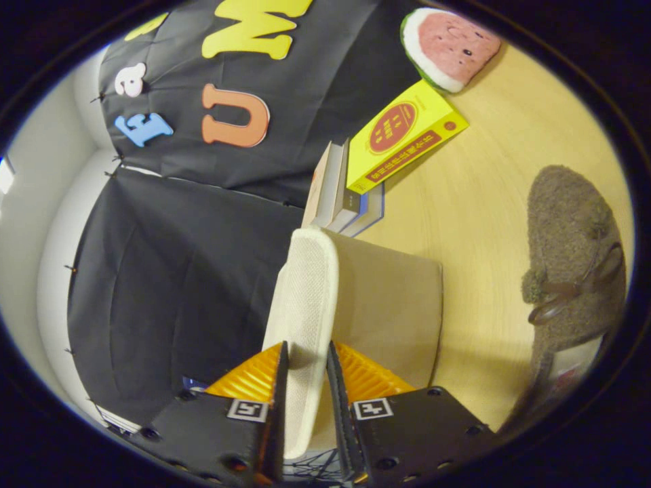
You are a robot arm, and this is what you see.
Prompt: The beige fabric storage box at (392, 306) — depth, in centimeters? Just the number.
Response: 16.2

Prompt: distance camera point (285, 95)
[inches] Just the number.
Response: 21.8

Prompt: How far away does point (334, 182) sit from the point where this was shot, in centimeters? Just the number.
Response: 49.7

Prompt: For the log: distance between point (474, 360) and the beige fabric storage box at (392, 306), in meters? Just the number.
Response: 0.112

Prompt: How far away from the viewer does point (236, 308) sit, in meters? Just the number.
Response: 0.943

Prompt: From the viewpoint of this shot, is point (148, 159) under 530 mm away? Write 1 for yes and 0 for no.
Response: 0

